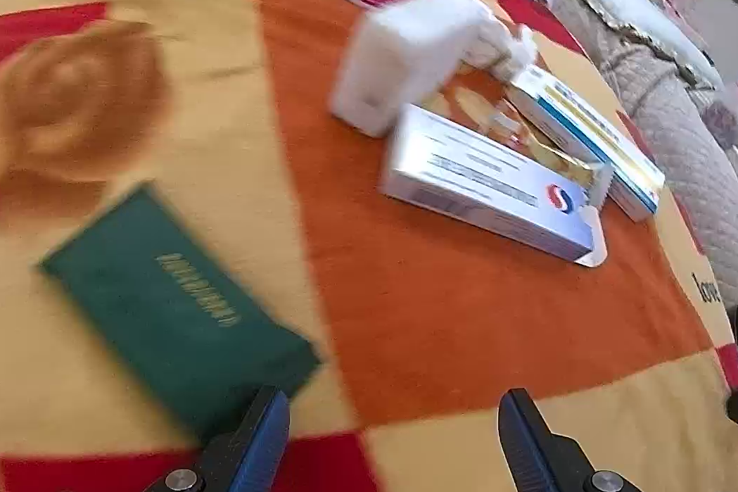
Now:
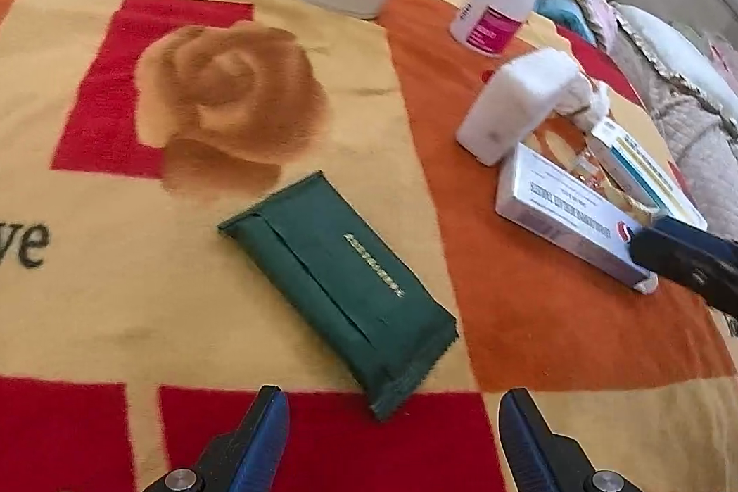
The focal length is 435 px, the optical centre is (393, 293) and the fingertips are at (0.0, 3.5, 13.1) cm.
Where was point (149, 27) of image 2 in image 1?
[1, 49]
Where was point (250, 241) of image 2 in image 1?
[68, 278]
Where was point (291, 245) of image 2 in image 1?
[108, 277]
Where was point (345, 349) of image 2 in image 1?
[172, 398]
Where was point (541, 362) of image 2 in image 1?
[447, 376]
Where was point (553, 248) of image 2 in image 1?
[463, 227]
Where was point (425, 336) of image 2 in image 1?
[268, 371]
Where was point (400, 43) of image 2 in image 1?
[275, 14]
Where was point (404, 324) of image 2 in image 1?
[237, 360]
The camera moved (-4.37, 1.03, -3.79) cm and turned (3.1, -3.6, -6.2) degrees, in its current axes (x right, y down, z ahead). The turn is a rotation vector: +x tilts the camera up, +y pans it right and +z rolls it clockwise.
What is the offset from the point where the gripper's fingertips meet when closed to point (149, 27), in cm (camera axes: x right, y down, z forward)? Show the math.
Match in image 1: (1, 49)
Lens distortion: too large to triangulate
Estimated depth ≈ 18.5 cm
Right of the camera ≈ -14.0 cm
Down from the camera ≈ -15.3 cm
Offset = (right, down, depth) - fingertips = (-14.0, -15.3, 18.5) - (0.0, 3.5, 13.1) = (-14.0, -18.8, 5.4) cm
Would the fingertips close on that exact spot? no
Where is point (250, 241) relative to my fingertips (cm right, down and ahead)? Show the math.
Match in image 1: (68, 278)
Lens distortion: too large to triangulate
Estimated depth ≈ 15.3 cm
Right of the camera ≈ -5.2 cm
Down from the camera ≈ -1.9 cm
Offset = (right, down, depth) - fingertips = (-5.2, -1.9, 15.3) - (0.0, 3.5, 13.1) = (-5.2, -5.4, 2.2) cm
Would the fingertips close on that exact spot? no
